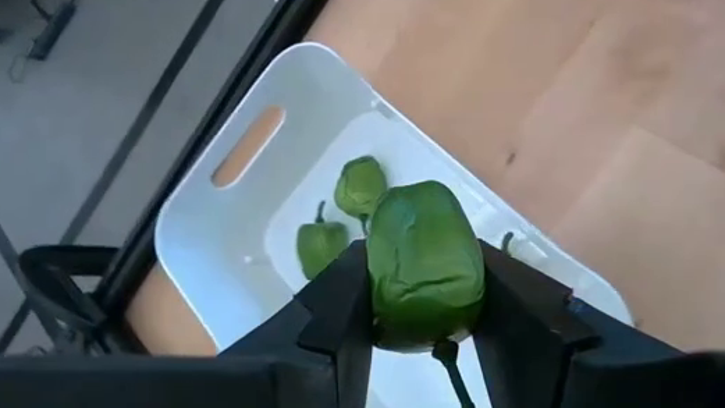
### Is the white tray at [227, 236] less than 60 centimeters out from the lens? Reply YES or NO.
YES.

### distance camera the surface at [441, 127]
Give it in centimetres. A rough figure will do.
26 centimeters.

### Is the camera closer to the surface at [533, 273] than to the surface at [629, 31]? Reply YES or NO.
YES.

